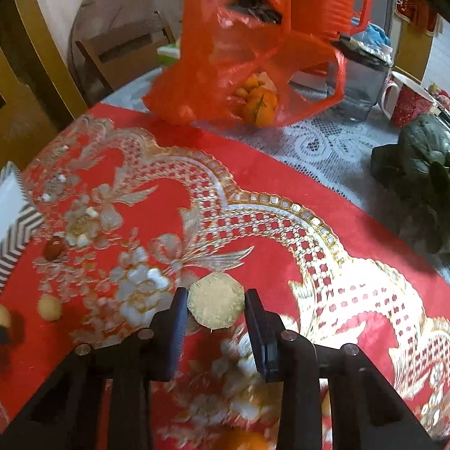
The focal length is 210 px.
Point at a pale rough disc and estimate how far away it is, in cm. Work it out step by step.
Location: (216, 297)
Edge pixels: (216, 272), (216, 329)
Size in pixels = 329 − 272 = 57 px
Real size ≈ 3.2 cm
Distance from the camera = focal length × real size / size in pixels = 210 × 3.2 / 57 = 11.8 cm
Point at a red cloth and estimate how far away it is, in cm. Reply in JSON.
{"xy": [270, 264], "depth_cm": 15.0}
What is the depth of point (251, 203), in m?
0.17
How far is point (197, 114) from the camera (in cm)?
21.3
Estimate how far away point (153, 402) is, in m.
0.12
